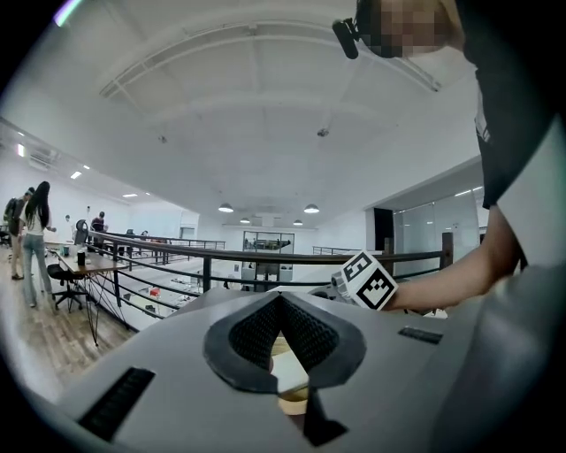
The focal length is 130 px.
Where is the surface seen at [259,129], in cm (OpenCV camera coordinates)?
(-48.9, -227.4, 268.1)

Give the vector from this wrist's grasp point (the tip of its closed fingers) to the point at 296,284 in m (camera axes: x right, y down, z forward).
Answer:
(0.128, 0.433, 0.962)

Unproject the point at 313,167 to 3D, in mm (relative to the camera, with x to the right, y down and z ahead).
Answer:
(1075, -1948, 4078)

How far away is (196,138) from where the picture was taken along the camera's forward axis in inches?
108.41

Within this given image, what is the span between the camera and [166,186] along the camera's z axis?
3.048m

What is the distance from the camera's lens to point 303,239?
7.239 meters

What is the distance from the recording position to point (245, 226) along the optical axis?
7.179 m

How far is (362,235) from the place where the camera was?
3.863 m

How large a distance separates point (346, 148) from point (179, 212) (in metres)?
6.780

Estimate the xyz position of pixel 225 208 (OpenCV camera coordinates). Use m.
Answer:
(-1.901, -0.644, 4.350)

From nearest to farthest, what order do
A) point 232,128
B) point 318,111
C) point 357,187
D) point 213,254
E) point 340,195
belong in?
point 213,254 → point 318,111 → point 232,128 → point 357,187 → point 340,195

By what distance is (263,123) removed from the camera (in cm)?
250.5

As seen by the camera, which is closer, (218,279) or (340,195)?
(218,279)

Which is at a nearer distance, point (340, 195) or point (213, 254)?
point (213, 254)

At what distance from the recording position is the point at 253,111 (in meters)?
2.176

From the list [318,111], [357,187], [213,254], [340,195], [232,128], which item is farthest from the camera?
[340,195]

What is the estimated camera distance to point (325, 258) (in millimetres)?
1063

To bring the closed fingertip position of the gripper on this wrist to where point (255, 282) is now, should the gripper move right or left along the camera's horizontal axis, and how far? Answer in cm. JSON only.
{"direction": "left", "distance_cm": 22.4}

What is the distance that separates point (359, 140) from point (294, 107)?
181.0cm

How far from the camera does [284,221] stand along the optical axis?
7.392 m

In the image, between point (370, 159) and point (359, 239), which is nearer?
point (370, 159)

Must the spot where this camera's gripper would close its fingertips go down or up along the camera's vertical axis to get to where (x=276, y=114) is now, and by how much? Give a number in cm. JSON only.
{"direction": "up", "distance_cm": 236.7}

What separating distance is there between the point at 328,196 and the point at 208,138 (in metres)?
5.065

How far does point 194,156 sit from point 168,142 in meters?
0.910

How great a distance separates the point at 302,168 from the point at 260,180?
176.3 cm

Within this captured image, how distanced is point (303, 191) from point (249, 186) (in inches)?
94.25

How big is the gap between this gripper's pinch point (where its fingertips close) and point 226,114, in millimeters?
3387
